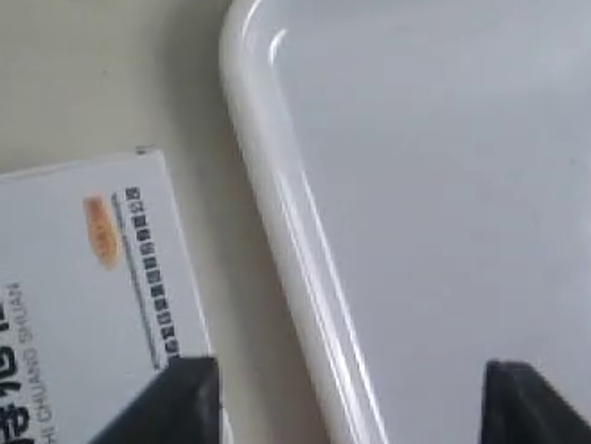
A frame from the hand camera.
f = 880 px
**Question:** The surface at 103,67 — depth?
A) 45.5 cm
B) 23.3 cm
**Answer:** B)

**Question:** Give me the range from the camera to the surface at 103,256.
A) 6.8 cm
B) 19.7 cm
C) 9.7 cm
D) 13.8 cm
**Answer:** B)

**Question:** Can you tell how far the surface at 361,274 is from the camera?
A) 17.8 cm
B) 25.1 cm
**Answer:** B)

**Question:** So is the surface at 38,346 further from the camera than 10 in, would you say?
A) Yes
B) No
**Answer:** B)

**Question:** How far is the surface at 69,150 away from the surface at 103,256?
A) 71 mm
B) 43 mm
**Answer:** B)

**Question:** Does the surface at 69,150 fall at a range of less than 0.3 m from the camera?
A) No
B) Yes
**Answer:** B)

